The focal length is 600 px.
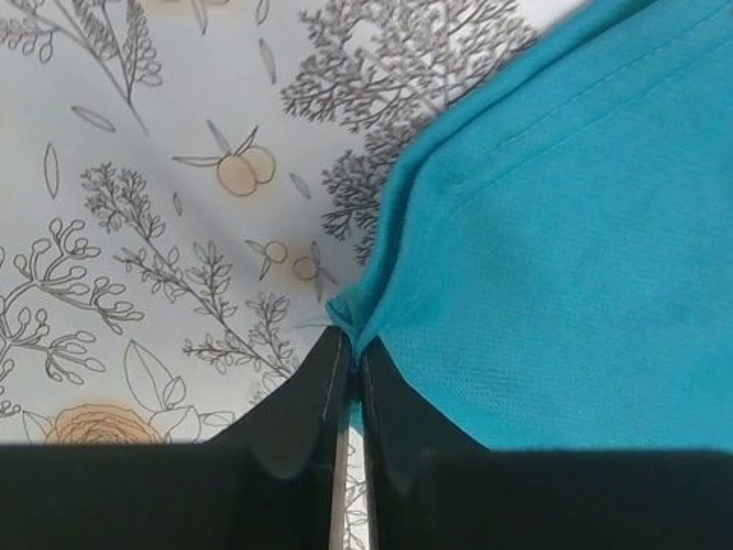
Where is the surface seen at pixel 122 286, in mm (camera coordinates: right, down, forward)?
(-68, 3, 163)

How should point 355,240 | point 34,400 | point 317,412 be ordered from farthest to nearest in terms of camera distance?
1. point 34,400
2. point 355,240
3. point 317,412

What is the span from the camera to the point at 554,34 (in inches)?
5.30

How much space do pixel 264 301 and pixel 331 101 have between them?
0.058 m

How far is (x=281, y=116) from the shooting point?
0.470 feet

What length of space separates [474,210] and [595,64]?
0.143ft

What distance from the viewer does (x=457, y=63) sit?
0.138m

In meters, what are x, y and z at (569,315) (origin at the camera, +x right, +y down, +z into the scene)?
(0.055, 0.011, 0.163)

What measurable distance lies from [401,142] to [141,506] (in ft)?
0.411

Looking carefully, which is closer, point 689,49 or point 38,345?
point 689,49

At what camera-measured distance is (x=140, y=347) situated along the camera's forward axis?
172 mm

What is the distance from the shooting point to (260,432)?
3.26 inches

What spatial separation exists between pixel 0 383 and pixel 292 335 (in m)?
0.092

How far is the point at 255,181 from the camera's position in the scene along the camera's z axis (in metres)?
0.150

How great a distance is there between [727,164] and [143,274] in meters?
0.153

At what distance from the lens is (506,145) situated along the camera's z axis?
14.5 centimetres

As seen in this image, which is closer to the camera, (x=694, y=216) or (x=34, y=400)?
(x=694, y=216)

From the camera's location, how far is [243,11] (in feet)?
0.437

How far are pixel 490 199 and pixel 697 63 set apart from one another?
0.183 feet

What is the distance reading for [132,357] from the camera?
17.3 centimetres

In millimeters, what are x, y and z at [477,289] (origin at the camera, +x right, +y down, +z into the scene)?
(30, 4, 160)

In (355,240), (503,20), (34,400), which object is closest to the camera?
(503,20)
